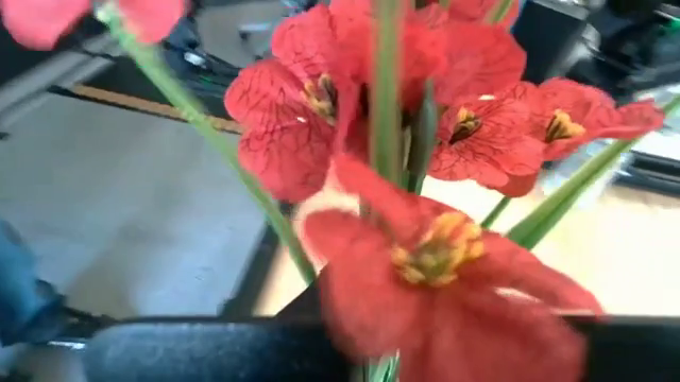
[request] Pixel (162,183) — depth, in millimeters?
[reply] 1510
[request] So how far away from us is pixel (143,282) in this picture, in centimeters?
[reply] 117
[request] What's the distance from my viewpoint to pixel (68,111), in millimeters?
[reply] 1797
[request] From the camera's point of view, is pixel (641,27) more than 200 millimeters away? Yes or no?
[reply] yes
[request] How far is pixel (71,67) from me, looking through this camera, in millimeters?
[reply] 2125
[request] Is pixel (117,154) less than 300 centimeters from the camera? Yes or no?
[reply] yes
